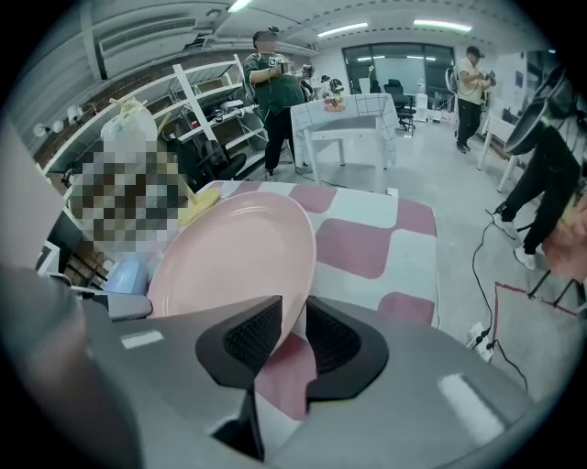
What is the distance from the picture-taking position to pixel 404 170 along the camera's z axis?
1248 mm

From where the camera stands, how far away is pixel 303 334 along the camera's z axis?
9.9cm

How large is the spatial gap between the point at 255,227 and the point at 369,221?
0.147 metres

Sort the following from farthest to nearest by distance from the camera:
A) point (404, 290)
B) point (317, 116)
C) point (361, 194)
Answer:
point (317, 116), point (361, 194), point (404, 290)

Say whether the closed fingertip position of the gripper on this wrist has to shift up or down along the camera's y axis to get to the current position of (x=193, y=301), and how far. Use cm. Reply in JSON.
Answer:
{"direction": "down", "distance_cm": 4.3}

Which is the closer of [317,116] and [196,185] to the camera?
[317,116]

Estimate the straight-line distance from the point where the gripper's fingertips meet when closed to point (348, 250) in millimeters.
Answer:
79

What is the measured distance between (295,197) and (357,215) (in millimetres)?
106

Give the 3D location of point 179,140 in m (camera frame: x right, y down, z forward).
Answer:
(-1.077, -0.838, 0.943)

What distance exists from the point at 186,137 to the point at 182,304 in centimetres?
210.1

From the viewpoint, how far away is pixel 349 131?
727 mm

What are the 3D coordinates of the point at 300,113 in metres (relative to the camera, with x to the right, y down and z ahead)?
(0.044, -0.750, 0.735)

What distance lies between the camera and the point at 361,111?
553 millimetres

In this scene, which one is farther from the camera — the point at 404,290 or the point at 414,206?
the point at 414,206

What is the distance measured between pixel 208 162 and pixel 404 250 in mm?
1545

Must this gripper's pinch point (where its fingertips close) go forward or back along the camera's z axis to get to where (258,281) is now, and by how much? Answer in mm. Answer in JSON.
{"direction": "forward", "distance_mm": 36}

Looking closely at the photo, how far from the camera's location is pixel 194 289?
15.4cm

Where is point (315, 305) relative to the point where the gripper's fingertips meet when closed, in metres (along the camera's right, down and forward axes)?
(0.021, -0.002, -0.021)

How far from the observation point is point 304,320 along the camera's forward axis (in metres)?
0.115

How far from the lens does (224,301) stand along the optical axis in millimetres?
141

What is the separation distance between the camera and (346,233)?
0.155m

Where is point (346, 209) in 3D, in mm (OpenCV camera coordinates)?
(70, -27, 177)

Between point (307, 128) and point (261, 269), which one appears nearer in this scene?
point (261, 269)

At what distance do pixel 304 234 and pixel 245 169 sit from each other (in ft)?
8.543

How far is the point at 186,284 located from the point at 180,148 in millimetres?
1482

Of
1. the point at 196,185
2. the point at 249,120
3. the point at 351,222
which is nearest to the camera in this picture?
the point at 351,222

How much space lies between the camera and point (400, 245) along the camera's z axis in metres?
0.122
